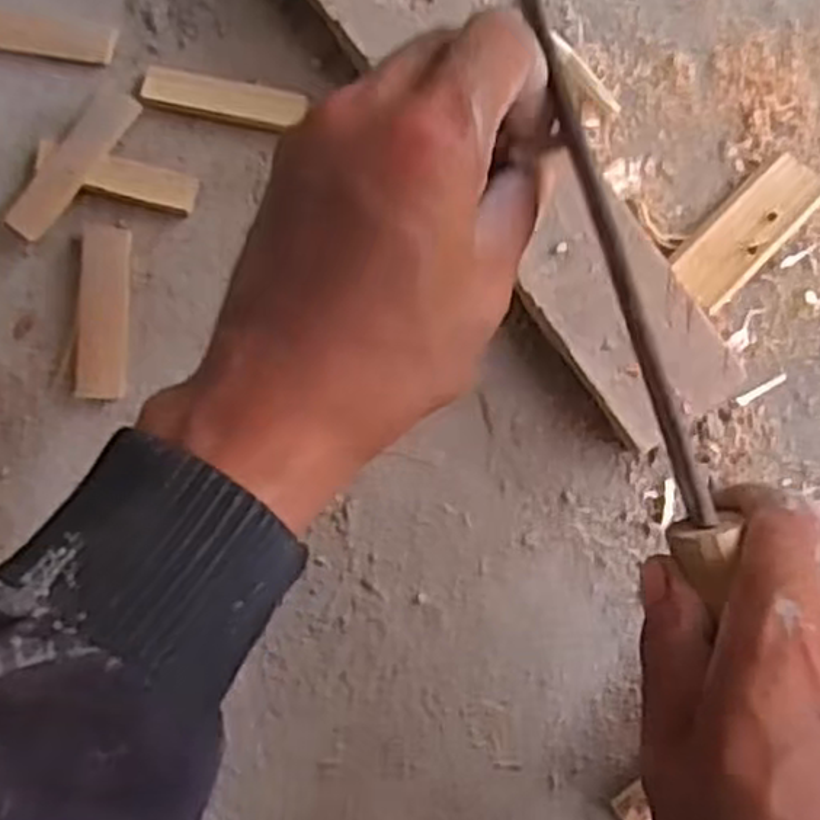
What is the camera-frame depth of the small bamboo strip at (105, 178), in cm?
44.6
